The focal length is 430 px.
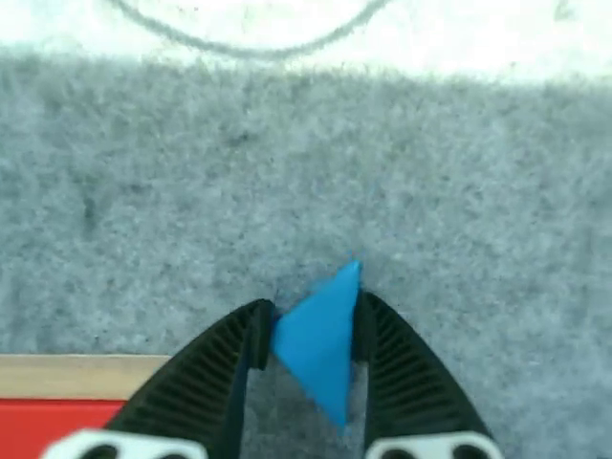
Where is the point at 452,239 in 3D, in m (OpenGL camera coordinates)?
(0.036, -0.003, -0.113)

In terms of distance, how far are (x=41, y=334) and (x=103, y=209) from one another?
0.140 feet

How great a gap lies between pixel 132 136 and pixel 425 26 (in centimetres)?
7.9

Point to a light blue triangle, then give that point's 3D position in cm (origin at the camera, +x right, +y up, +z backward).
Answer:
(320, 335), at (0.1, -2.6, -10.8)

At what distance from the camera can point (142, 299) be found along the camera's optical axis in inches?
4.78

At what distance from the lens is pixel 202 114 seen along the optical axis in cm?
11.1

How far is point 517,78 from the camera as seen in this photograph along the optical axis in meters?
0.106

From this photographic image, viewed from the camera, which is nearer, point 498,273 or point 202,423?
point 202,423

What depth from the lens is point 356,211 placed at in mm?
114

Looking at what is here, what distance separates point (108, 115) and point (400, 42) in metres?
0.076

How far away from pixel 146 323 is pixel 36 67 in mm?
74

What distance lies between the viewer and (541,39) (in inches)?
4.10

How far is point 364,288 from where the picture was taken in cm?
11.7

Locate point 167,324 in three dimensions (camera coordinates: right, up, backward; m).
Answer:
(-0.042, -0.027, -0.122)

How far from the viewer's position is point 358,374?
12.1 centimetres

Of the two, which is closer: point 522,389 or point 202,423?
point 202,423

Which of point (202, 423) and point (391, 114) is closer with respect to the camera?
point (202, 423)

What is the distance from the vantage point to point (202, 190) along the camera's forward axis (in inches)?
4.52
